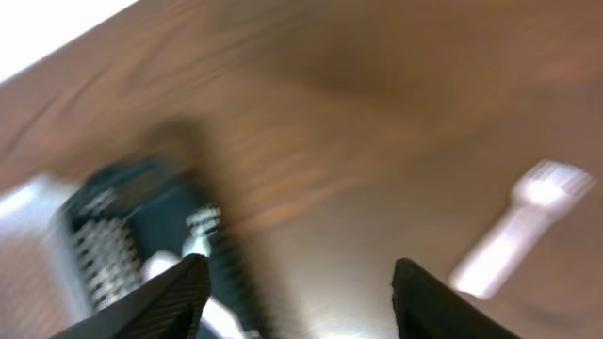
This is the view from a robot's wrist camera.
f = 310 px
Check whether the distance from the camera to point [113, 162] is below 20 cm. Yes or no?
No.
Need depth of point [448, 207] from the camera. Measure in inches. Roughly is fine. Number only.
13
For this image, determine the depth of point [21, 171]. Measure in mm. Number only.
404
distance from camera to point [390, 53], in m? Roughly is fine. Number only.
0.35
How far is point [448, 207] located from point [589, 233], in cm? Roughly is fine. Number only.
13
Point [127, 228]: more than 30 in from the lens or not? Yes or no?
No.
